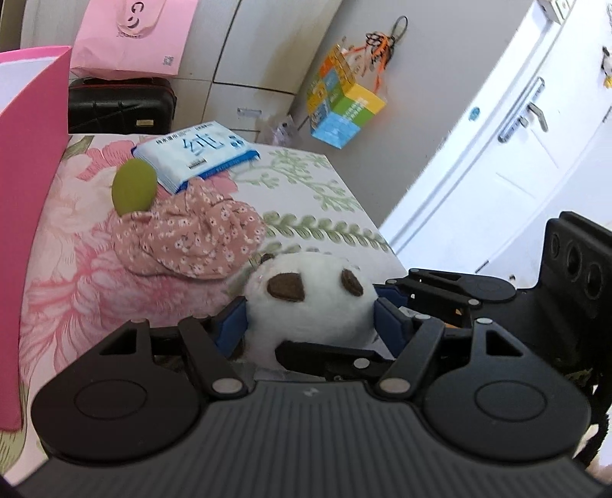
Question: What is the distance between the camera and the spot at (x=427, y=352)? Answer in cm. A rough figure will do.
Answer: roughly 7 centimeters

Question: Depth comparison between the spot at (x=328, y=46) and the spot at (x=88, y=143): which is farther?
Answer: the spot at (x=328, y=46)

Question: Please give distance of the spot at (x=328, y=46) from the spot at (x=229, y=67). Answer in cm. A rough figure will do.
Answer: roughly 36 centimeters

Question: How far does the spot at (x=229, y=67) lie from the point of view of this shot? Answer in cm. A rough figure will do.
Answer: roughly 81 centimeters

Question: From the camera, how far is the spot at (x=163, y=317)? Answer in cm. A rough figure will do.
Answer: roughly 16 centimeters

